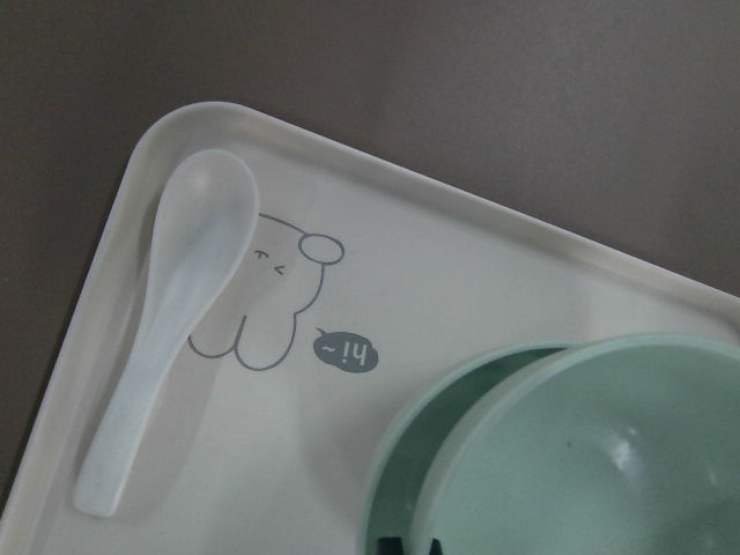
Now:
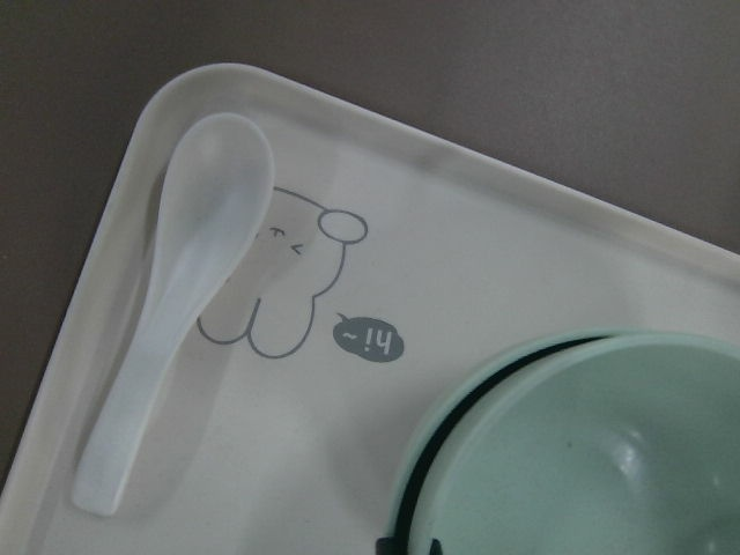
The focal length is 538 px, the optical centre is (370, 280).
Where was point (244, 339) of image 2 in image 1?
[231, 353]
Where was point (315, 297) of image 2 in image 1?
[296, 314]
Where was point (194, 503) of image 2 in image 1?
[186, 504]
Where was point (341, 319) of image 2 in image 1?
[321, 334]
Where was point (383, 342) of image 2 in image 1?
[359, 354]
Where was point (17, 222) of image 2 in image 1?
[18, 247]
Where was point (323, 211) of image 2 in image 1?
[303, 235]
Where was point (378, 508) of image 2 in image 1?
[355, 504]
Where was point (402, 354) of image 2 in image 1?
[377, 365]
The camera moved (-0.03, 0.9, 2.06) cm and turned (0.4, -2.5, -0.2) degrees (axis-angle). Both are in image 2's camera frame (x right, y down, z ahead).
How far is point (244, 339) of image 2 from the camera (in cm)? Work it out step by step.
In image 1: (231, 353)
Lens distortion: small
Corrected for the turn = (231, 353) rotated by (-0.4, 2.5, 0.2) degrees = (255, 356)
Shift in y = 356 - 339 = 17 px
Pixels from centre = 356 - 280 = 76 px
Depth = (focal length * move down - pixels from centre * move ahead) / shift = (538 * 0.9 - 76 * 2.06) / 17 = (484.2 - 156.56) / 17 = 327.64 / 17 = 19.3 cm
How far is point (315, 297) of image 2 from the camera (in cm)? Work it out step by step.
In image 1: (296, 314)
Lens distortion: small
Corrected for the turn = (296, 314) rotated by (-0.4, 2.5, 0.2) degrees = (320, 317)
Shift in y = 317 - 297 = 20 px
Pixels from centre = 317 - 280 = 37 px
Depth = (focal length * move down - pixels from centre * move ahead) / shift = (538 * 0.9 - 37 * 2.06) / 20 = (484.2 - 76.22) / 20 = 407.98 / 20 = 20.4 cm
